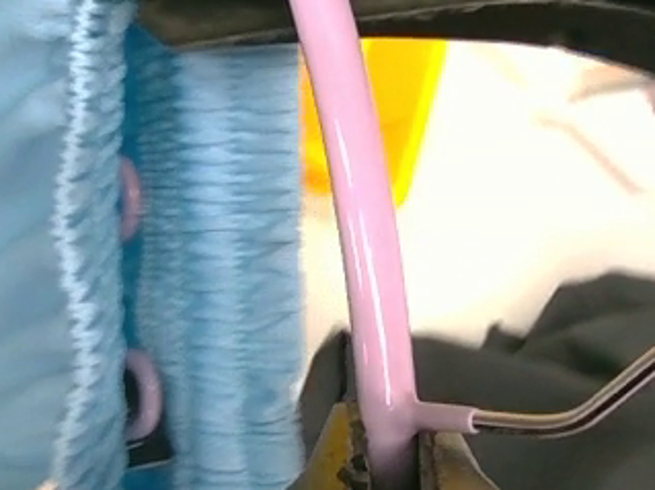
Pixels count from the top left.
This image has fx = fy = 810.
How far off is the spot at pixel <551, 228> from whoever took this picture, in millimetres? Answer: 694 mm.
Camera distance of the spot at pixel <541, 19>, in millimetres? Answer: 159 mm.
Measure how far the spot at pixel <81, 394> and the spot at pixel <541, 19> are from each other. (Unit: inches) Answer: 4.9 in.
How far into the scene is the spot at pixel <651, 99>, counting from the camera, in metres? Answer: 0.868 m.
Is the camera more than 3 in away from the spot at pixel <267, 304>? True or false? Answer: True.
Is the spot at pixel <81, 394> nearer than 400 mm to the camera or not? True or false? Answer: True.
